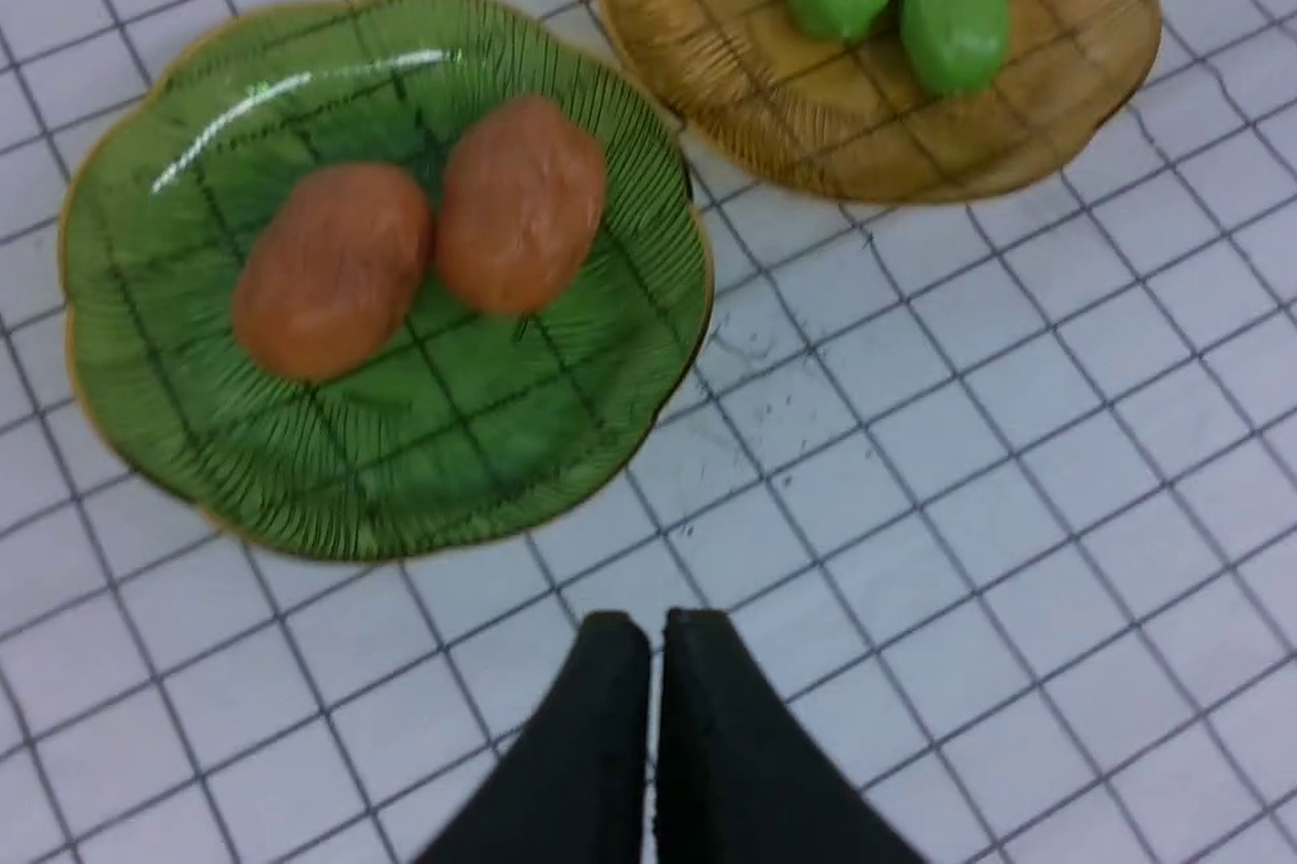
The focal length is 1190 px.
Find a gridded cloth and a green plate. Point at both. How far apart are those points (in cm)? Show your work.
Gridded cloth: pixel (1053, 475), depth ≈ 49.2 cm
Green plate: pixel (417, 457), depth ≈ 47.2 cm
Gap in the image plane ≈ 25.8 cm
Depth gap = 49.2 − 47.2 = 2.0 cm
Straight-line distance = √(gap in the image plane² + depth gap²) = √(25.8² + 2.0²) = 25.9 cm
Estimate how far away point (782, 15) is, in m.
0.555
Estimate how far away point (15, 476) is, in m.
0.461
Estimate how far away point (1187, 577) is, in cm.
48.2
